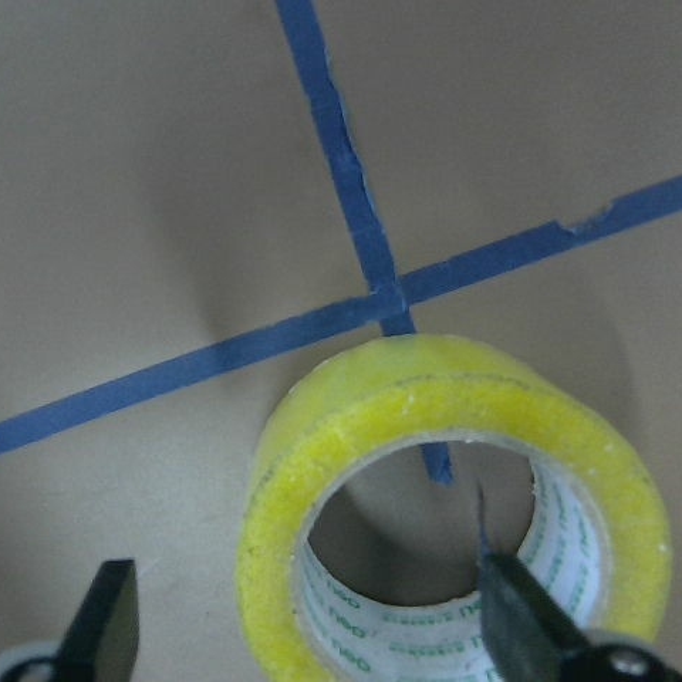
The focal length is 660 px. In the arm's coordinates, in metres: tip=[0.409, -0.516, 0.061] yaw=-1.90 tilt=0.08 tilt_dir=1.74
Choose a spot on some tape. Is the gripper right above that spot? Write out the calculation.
Tape: pixel (368, 414)
Going straight down, the gripper lands at: (307, 570)
Error right in the picture ≈ 0.015 m
Error up in the picture ≈ 0.040 m
Picture right, in the arm's axes = (cos(yaw), sin(yaw)) = (cos(-1.90), sin(-1.90)) = (-0.323, -0.946)
Picture up, in the arm's axes = (-sin(yaw), cos(yaw)) = (0.946, -0.323)
Move = error right · picture right + error up · picture up = 0.015 · (-0.323, -0.946) + 0.040 · (0.946, -0.323) = (0.033, -0.027) m
Target = tip + move = (0.409, -0.516) + (0.033, -0.027) = (0.442, -0.543) m
Length of the move = √(0.033² + (-0.027)²) = 0.043 m
Lined up (within 0.02 m)? 0.043 ≥ 0.02, so no
